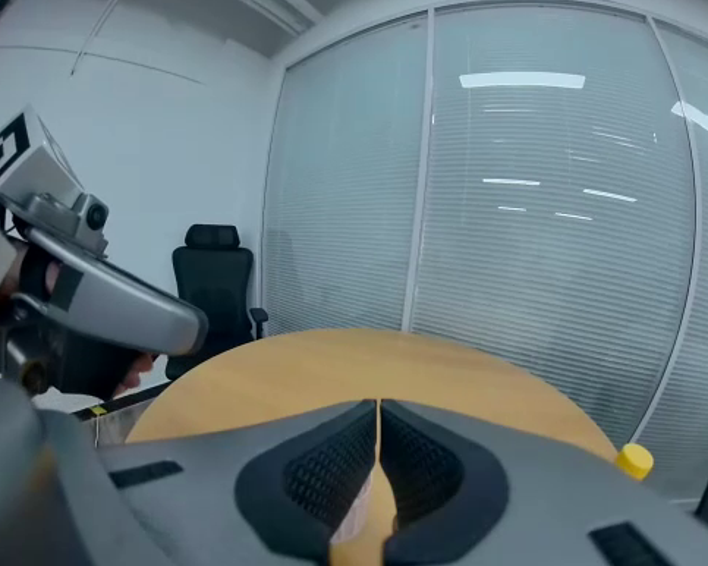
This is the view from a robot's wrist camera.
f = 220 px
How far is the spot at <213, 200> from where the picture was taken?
Approximately 137.1 centimetres
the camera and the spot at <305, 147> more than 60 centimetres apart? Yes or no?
Yes
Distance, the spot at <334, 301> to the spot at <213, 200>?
Approximately 112.9 centimetres
